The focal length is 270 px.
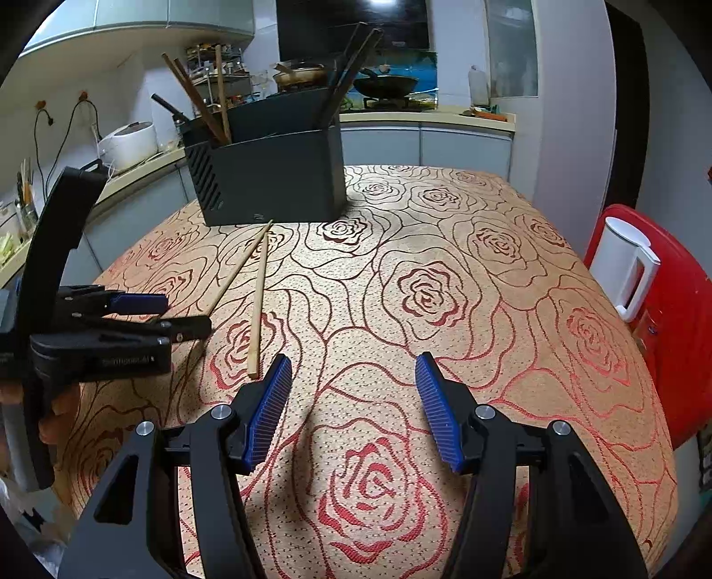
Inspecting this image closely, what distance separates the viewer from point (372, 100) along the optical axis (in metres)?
1.13

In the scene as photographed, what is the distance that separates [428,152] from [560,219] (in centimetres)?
57.9

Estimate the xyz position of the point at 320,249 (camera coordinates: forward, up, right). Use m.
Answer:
(0.275, 0.043, -0.034)

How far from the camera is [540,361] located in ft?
0.48

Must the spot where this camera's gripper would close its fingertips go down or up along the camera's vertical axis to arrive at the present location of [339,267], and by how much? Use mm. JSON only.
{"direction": "up", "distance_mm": 59}

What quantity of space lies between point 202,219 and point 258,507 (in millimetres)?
427

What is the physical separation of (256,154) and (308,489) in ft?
1.07

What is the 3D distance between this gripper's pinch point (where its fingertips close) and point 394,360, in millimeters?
42

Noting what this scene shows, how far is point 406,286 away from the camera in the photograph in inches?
8.65

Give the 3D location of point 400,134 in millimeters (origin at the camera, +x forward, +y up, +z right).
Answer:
(958, 633, 190)

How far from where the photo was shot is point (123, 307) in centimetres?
16.7

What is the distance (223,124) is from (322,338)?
31.4 centimetres

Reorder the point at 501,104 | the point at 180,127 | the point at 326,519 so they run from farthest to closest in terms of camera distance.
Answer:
the point at 501,104, the point at 180,127, the point at 326,519

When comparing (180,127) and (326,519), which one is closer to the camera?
(326,519)

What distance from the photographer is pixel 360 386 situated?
150 millimetres

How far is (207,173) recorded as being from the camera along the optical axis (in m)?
0.31

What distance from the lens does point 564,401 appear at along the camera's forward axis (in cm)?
12.1

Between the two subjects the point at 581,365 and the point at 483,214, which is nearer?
the point at 581,365

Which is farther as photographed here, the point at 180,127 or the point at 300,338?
the point at 180,127

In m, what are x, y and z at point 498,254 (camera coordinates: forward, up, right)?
(0.250, 0.039, 0.147)

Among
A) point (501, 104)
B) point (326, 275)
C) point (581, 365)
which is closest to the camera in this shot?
point (581, 365)

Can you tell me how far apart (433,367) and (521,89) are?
1.15 metres

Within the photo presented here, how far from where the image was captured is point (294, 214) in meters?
0.33

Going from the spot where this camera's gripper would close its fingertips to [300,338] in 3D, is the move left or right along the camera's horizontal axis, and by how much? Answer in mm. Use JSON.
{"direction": "left", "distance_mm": 37}

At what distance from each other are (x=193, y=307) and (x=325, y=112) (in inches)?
9.14

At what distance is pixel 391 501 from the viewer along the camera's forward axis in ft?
0.32

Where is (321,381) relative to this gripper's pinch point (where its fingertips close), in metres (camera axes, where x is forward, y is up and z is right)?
(0.026, -0.016, -0.020)
